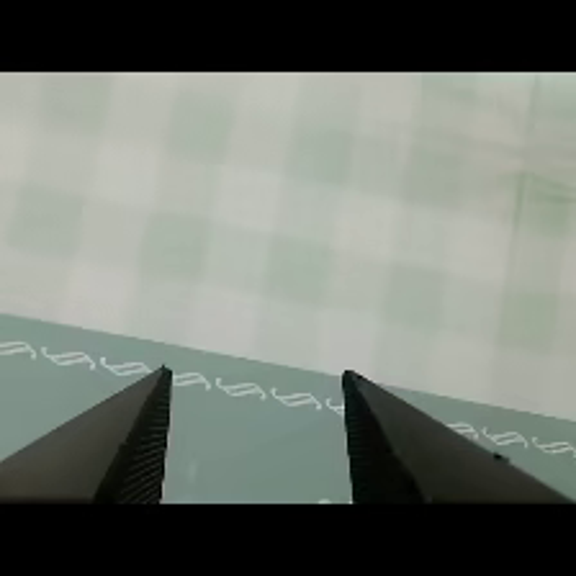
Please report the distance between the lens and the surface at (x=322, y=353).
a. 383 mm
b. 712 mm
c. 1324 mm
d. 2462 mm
a
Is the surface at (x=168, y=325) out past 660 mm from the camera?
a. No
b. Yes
a
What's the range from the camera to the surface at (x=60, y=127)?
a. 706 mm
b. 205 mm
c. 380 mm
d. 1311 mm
c
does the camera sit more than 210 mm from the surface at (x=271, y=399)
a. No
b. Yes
b
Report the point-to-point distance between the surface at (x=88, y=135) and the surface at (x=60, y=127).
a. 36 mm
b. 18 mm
b
